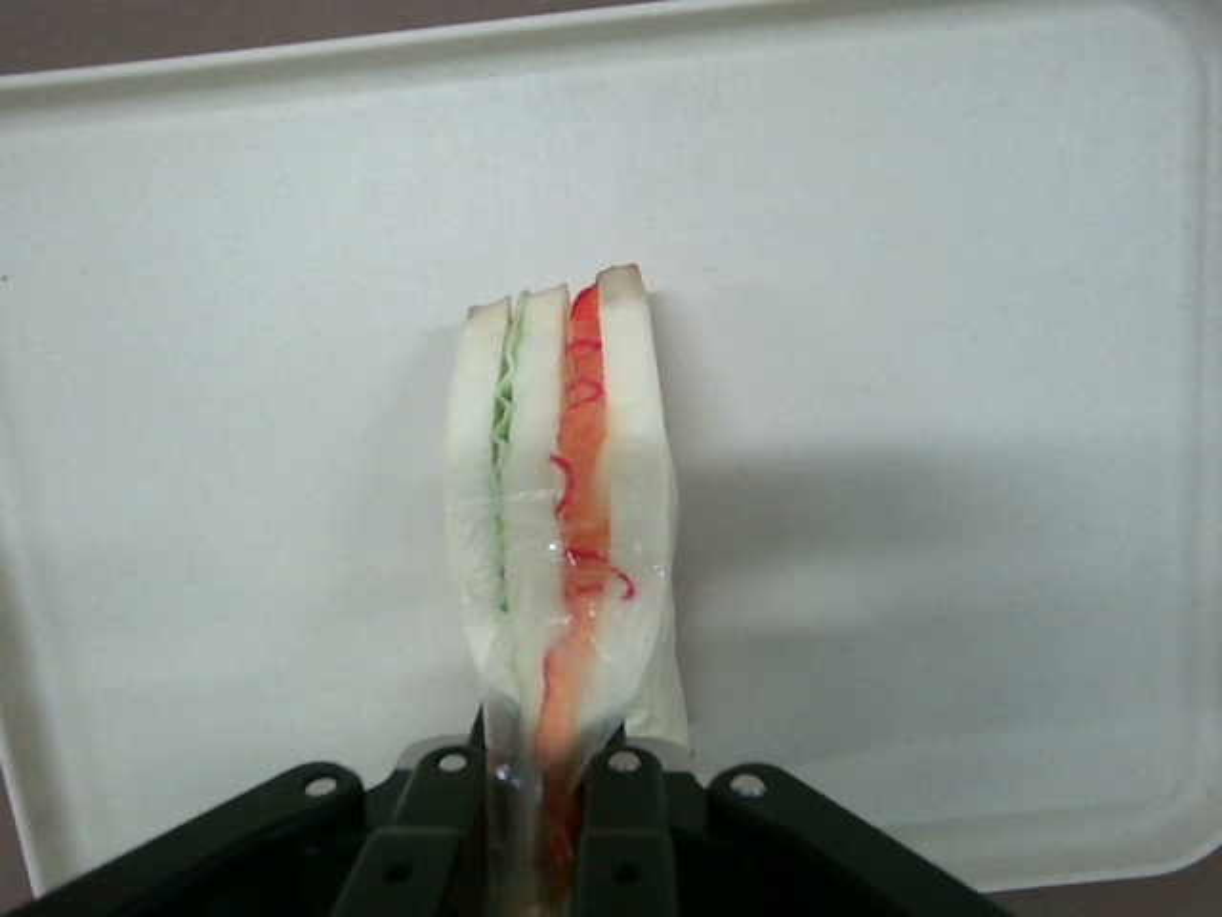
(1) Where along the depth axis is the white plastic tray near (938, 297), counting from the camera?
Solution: 0.212 m.
